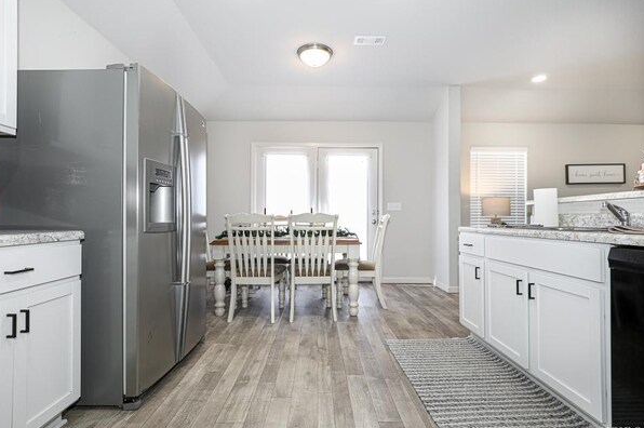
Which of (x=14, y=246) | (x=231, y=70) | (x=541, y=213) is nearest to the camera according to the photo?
(x=14, y=246)

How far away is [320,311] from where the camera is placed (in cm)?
380

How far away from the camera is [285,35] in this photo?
3.53m

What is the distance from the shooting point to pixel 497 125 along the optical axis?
570cm

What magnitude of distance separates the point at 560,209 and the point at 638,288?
5.88 feet

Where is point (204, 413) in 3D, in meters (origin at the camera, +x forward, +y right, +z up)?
(1.78, -0.57, -0.97)

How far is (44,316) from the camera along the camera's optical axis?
4.76 ft

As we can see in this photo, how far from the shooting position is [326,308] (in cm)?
395

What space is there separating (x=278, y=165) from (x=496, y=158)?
3.36m

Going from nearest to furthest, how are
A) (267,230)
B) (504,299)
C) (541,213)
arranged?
(504,299) → (541,213) → (267,230)

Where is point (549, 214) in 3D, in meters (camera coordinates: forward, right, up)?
(2.63, 1.63, 0.00)

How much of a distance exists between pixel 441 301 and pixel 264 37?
346 cm

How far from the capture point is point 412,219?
552cm

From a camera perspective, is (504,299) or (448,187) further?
(448,187)

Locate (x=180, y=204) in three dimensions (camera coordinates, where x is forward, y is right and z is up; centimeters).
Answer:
(222, -85, 6)

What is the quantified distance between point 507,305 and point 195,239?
201 cm

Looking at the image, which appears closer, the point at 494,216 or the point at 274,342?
the point at 274,342

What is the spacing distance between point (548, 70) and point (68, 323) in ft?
17.1

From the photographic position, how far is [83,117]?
5.79 feet

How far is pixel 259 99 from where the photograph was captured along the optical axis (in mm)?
5160

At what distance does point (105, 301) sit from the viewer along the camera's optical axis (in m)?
1.78

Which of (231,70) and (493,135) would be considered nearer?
(231,70)

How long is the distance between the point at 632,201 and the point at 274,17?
118 inches
